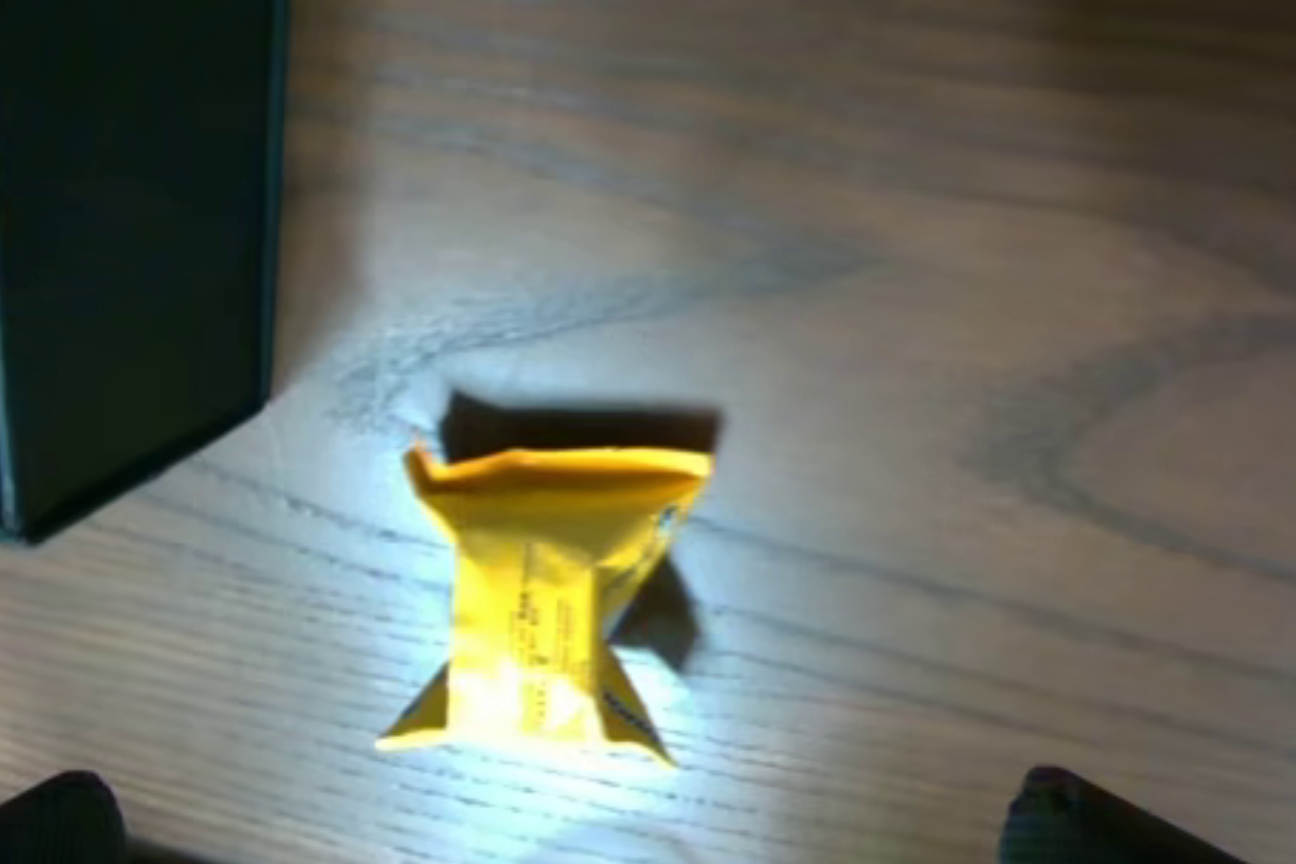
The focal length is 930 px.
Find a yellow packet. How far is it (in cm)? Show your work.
Pixel: (561, 521)
Opposite edges: (530, 746), (559, 452)
Size in the image = √((559 − 530)² + (746 − 452)²) = 295 px
Physical size ≈ 6.1 cm
Distance = focal length × physical size / size in the image = 930 × 6.1 / 295 = 19.2 cm
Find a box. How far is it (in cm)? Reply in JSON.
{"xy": [123, 86], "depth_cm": 14.2}
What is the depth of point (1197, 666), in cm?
19.3
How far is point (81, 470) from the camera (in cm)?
15.3
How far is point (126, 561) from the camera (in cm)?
23.9
